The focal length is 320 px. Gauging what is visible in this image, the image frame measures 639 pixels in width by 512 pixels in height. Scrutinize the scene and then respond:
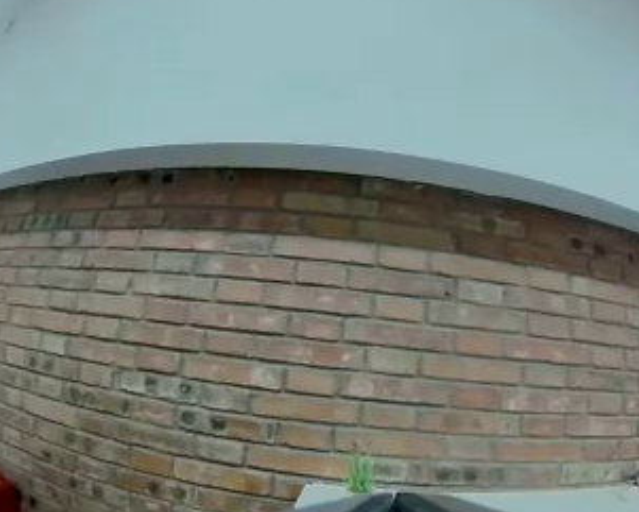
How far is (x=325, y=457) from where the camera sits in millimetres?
572

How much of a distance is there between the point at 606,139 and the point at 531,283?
0.424 metres

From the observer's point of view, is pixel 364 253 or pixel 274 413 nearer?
pixel 274 413

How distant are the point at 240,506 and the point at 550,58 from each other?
4.447 ft

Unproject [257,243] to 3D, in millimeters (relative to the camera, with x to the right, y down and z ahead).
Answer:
(-140, -31, 758)

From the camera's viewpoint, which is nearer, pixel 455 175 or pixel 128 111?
pixel 455 175

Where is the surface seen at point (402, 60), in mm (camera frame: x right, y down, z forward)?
(173, -469, 720)

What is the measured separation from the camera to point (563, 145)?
1.980 ft

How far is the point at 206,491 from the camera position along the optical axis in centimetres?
57.9

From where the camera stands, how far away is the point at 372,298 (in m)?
0.677

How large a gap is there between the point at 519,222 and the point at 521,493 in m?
0.645

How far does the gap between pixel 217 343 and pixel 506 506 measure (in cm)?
69.8

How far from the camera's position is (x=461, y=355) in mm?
606

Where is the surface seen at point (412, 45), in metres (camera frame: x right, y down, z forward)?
(0.202, -0.528, 0.738)

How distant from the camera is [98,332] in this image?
745 millimetres

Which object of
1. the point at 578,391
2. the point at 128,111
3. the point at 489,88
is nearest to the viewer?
the point at 578,391

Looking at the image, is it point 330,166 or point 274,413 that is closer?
point 274,413

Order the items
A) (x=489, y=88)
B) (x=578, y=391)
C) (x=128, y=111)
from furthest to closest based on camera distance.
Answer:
(x=128, y=111) > (x=489, y=88) > (x=578, y=391)

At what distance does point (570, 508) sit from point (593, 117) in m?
0.923

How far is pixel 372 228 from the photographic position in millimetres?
733

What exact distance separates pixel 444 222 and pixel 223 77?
621 mm

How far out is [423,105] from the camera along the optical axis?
666mm

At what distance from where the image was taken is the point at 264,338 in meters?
0.678
